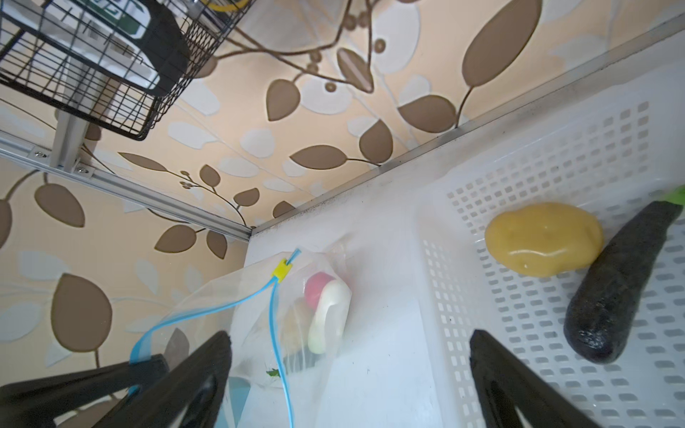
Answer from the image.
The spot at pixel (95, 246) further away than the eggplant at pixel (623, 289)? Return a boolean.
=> true
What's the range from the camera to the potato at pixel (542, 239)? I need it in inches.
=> Approximately 8.9in.
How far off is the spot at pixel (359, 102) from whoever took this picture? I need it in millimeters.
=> I'd say 388mm.
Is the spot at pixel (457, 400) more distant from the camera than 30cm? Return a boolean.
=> false
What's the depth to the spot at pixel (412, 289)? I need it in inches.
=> Looks like 13.7in.
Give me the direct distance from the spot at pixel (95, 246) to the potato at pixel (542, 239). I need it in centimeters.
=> Somewhere around 80.3cm.
